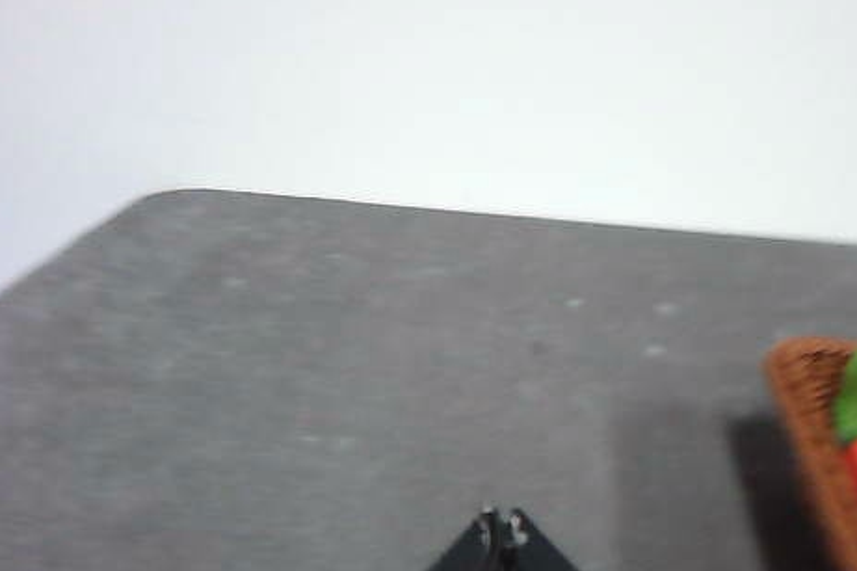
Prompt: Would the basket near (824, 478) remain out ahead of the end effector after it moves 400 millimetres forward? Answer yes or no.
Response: No.

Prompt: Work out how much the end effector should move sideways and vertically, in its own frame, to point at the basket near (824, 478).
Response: 5 inches right, then 3 inches down.

